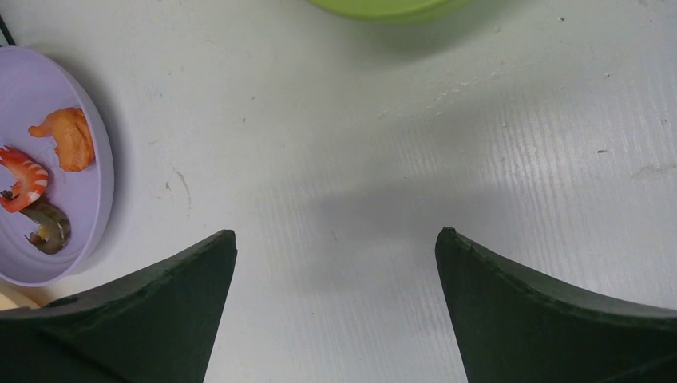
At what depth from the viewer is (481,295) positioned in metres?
0.103

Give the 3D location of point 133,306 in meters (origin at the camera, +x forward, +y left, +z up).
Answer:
(0.075, 0.045, -0.024)

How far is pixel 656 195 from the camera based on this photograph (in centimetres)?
16.9

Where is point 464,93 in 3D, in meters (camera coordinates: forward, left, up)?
(0.194, -0.071, 0.057)

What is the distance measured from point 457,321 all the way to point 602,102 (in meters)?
0.138

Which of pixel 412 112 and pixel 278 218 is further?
pixel 278 218

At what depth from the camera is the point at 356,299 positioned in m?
0.225

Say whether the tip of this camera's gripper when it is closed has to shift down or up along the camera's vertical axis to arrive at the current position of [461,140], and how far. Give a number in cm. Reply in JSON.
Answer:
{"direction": "up", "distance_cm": 4.8}

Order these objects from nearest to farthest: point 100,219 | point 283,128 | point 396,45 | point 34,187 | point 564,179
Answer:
point 564,179 → point 396,45 → point 283,128 → point 100,219 → point 34,187

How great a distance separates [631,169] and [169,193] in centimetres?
29.6

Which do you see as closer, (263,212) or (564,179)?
(564,179)

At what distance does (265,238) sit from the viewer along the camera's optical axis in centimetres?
24.4

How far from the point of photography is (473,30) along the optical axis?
189 mm

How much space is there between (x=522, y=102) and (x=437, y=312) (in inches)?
5.10

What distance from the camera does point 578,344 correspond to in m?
0.062

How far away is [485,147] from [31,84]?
0.369 m

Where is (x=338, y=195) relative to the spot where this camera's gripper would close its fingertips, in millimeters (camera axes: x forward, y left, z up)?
(74, -1, 17)

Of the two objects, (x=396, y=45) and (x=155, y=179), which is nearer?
(x=396, y=45)

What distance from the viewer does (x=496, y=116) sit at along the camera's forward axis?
0.621 feet

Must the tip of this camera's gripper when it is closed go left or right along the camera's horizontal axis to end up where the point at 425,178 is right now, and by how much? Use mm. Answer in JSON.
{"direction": "right", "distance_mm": 52}

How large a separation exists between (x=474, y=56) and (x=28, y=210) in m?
0.375

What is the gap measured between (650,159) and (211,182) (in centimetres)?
26.3

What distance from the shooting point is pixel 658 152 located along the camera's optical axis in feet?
0.548

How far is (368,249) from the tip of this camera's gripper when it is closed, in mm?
75

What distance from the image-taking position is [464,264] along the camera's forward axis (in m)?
0.117

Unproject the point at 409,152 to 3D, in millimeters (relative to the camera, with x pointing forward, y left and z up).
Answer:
(206, -42, 25)

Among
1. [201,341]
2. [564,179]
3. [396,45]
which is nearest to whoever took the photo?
[201,341]
